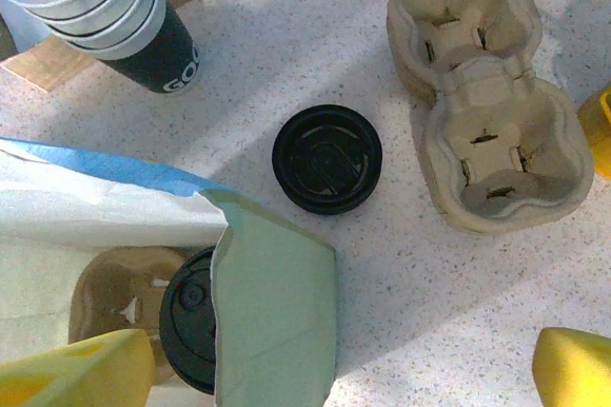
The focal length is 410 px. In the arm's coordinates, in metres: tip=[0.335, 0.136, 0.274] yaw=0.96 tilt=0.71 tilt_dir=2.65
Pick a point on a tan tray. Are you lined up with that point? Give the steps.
Tan tray: pixel (113, 299)
Going straight down, the gripper lands at: (370, 312)
Offset right in the image ≈ -0.209 m
Offset up in the image ≈ 0.010 m
Image right, in the arm's axes = (cos(yaw), sin(yaw)) = (cos(0.96), sin(0.96)) = (0.574, 0.819)
Image up, in the arm's axes = (-sin(yaw), cos(yaw)) = (-0.819, 0.574)
Move = offset right × image right + offset up × image up = -0.209 × (0.574, 0.819) + 0.010 × (-0.819, 0.574) = (-0.128, -0.165) m
New position = tip + move = (0.335, 0.136) + (-0.128, -0.165) = (0.207, -0.029) m
Distance to move = √((-0.128)² + (-0.165)²) = 0.209 m
Lined up (within 0.02 m)? 0.209 ≥ 0.02, so no
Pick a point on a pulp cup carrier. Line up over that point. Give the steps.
Pulp cup carrier: pixel (481, 98)
Going straight down, the gripper lands at: (370, 312)
Offset right in the image ≈ 0.085 m
Offset up in the image ≈ 0.149 m
Image right, in the arm's axes = (cos(yaw), sin(yaw)) = (cos(0.96), sin(0.96)) = (0.574, 0.819)
Image up, in the arm's axes = (-sin(yaw), cos(yaw)) = (-0.819, 0.574)
Move = offset right × image right + offset up × image up = 0.085 × (0.574, 0.819) + 0.149 × (-0.819, 0.574) = (-0.073, 0.155) m
New position = tip + move = (0.335, 0.136) + (-0.073, 0.155) = (0.262, 0.291) m
Distance to move = √((-0.073)² + 0.155²) = 0.171 m
Lined up to begin with (within 0.02 m)? 0.171 ≥ 0.02, so no
